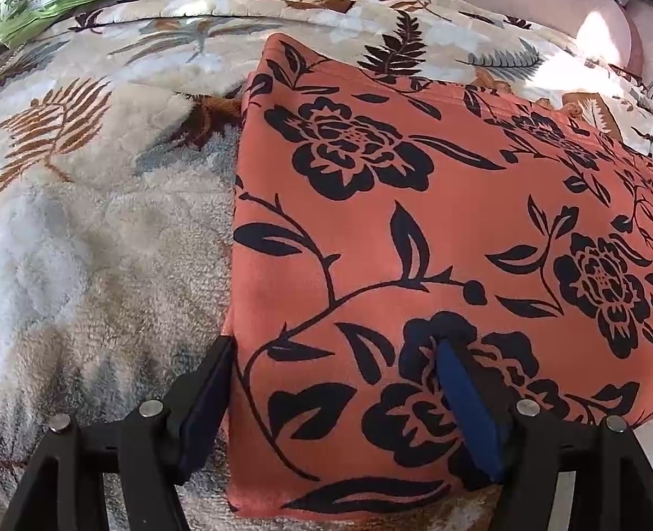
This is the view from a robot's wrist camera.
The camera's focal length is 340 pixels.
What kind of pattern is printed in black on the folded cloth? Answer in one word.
Floral
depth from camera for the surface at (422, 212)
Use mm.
132
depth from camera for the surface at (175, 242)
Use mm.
132
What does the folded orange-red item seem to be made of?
Smooth woven fabric
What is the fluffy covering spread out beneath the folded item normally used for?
It is normally used to keep someone warm in bed or while resting.
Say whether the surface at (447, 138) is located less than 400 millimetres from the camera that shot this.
Yes
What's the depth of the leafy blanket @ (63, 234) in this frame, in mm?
119
